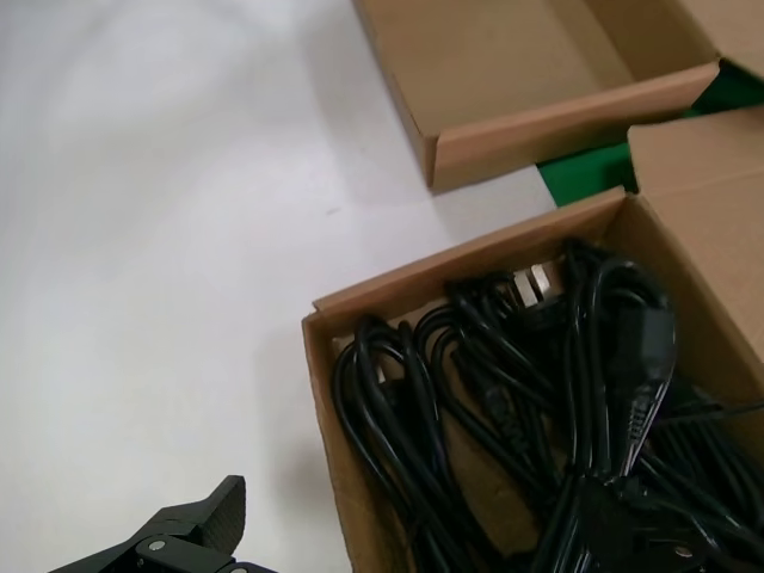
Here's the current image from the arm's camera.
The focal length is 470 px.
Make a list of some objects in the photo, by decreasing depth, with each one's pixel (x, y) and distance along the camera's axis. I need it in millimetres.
- brown cardboard box: [481, 90], 344 mm
- brown cardboard box: [696, 222], 241 mm
- black power cable: [577, 394], 210 mm

